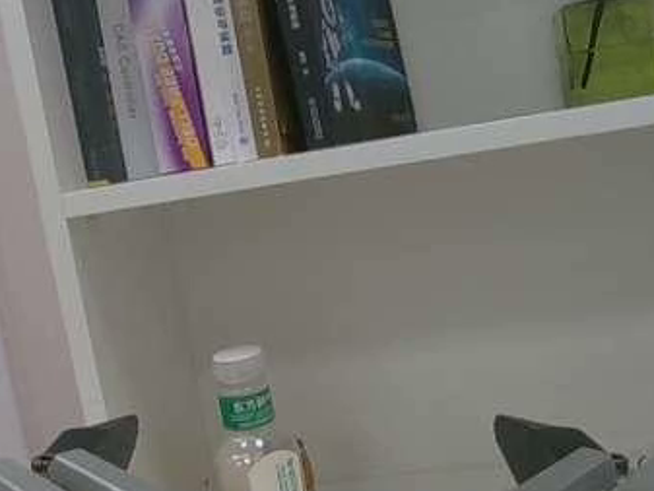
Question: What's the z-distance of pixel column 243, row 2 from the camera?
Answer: 54.7 cm.

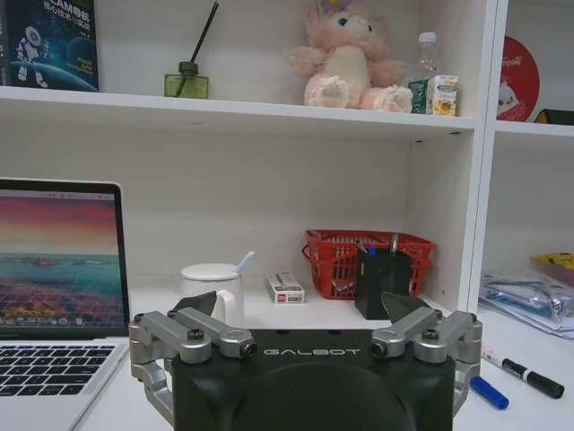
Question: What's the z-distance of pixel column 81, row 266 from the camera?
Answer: 41.8 cm.

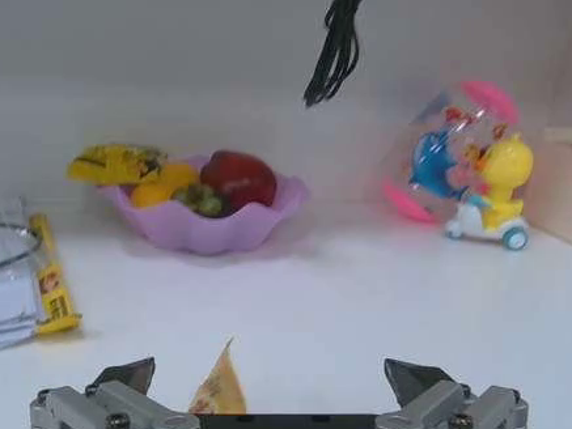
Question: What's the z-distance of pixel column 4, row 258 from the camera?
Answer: 39.4 cm.

